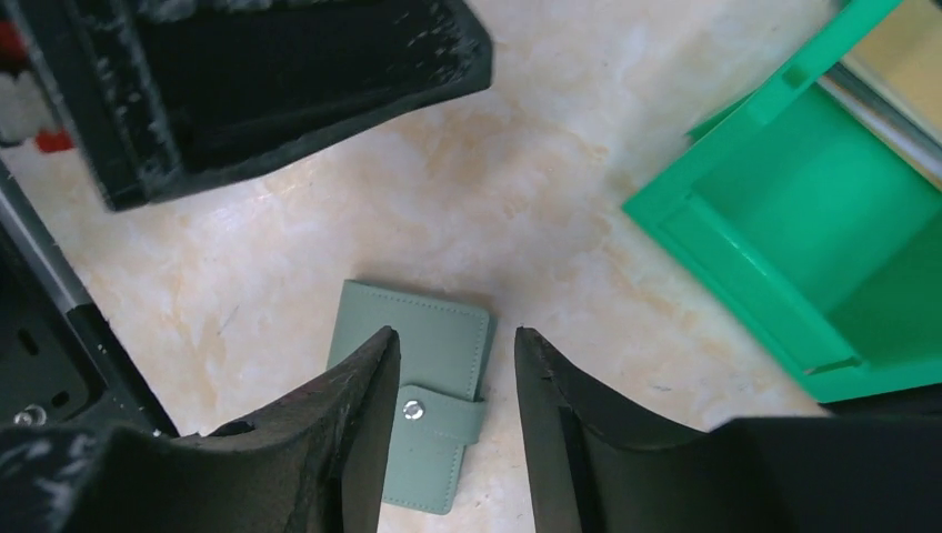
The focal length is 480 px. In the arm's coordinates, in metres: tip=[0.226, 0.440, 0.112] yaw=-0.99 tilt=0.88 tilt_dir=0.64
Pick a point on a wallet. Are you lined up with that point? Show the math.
Wallet: at (446, 328)
Going straight down, the gripper lands at: (471, 315)
Error right in the picture ≈ -0.012 m
Error up in the picture ≈ -0.006 m
Picture right, in the arm's axes = (cos(yaw), sin(yaw)) = (cos(-0.99), sin(-0.99)) = (0.549, -0.836)
Picture up, in the arm's axes = (-sin(yaw), cos(yaw)) = (0.836, 0.549)
Move = error right × picture right + error up × picture up = -0.012 × (0.549, -0.836) + (-0.006) × (0.836, 0.549) = (-0.012, 0.007) m
Goal = tip + move = (0.226, 0.440) + (-0.012, 0.007) = (0.214, 0.447) m
Distance to move = √((-0.012)² + 0.007²) = 0.014 m
Lined up (within 0.02 m)? 0.014 < 0.02, so yes
